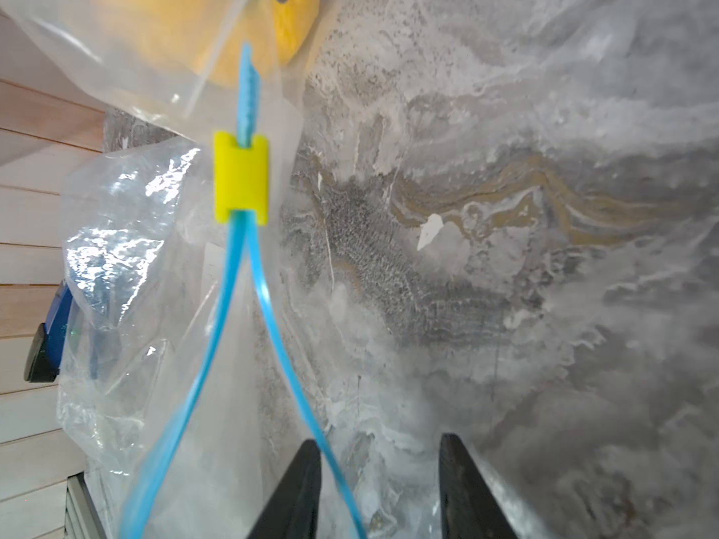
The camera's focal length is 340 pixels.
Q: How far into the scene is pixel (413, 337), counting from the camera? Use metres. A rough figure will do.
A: ~0.12 m
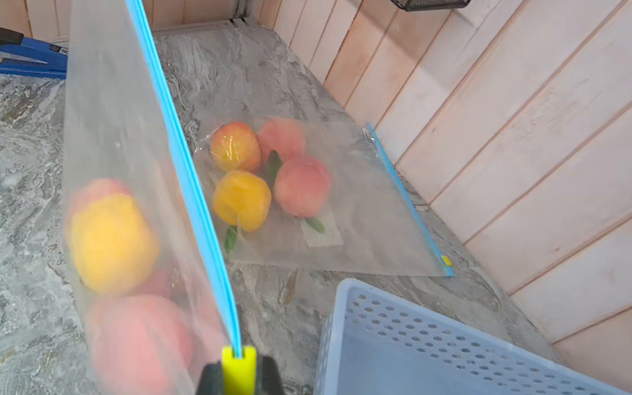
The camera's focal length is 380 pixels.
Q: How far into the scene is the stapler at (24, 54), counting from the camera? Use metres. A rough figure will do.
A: ~0.49 m
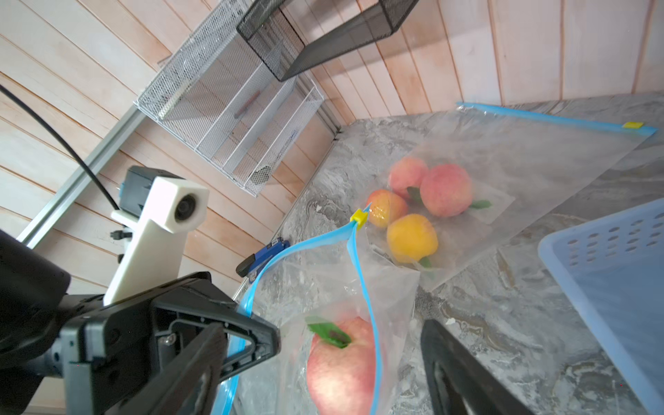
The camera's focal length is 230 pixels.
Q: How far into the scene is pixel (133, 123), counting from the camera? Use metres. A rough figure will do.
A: ~0.52 m
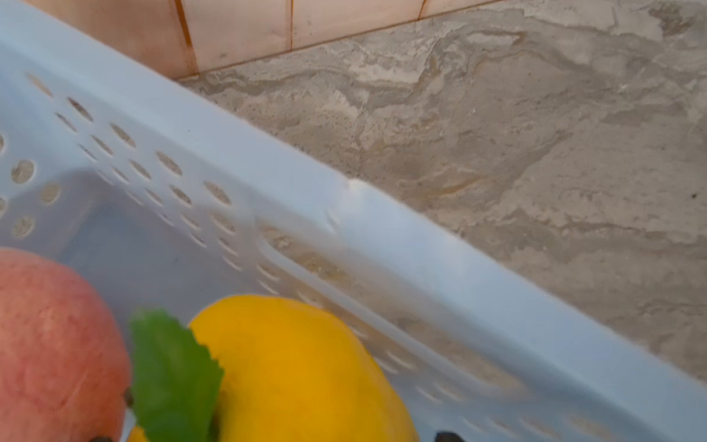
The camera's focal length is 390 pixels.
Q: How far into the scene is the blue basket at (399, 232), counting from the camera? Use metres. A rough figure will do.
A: ~0.08 m
